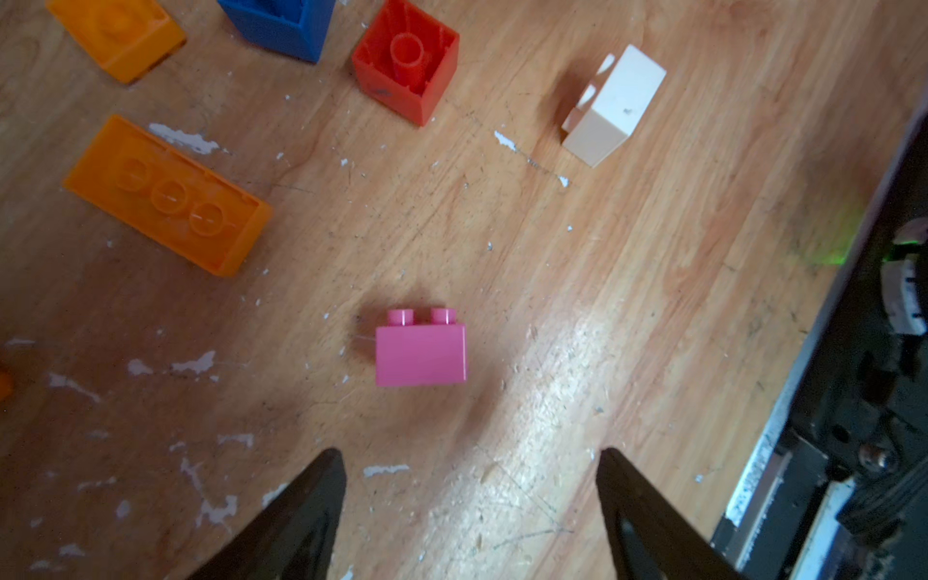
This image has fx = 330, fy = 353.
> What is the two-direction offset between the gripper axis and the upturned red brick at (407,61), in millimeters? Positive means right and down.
[-27, -104]
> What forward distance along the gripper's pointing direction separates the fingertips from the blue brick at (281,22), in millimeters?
91
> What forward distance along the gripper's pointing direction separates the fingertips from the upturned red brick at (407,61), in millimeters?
103
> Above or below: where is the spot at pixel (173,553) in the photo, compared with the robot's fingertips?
below
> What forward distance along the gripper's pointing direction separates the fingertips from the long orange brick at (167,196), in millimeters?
64
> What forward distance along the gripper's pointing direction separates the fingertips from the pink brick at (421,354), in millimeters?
30
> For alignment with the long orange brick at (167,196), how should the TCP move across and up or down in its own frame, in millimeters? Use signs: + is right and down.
[-117, -58]
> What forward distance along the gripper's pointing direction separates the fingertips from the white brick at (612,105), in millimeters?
83
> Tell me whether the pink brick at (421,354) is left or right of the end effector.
left
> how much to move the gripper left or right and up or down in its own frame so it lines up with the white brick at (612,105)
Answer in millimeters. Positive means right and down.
[57, -88]
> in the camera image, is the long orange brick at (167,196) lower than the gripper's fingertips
no
